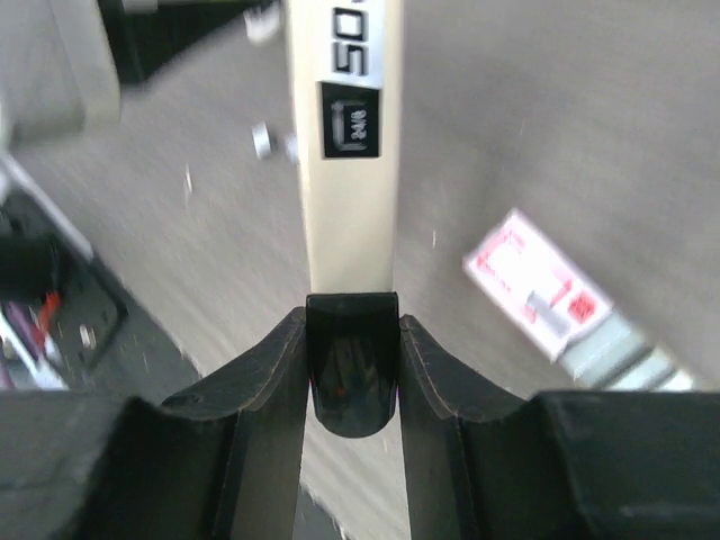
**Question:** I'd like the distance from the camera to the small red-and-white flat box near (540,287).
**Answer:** approx. 221 mm

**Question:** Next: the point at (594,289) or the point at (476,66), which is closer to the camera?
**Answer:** the point at (594,289)

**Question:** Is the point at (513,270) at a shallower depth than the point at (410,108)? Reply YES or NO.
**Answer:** YES

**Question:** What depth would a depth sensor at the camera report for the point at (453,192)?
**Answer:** approx. 255 mm

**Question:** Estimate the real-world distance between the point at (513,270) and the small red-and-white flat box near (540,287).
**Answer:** approx. 16 mm

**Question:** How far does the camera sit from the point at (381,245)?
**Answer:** approx. 127 mm

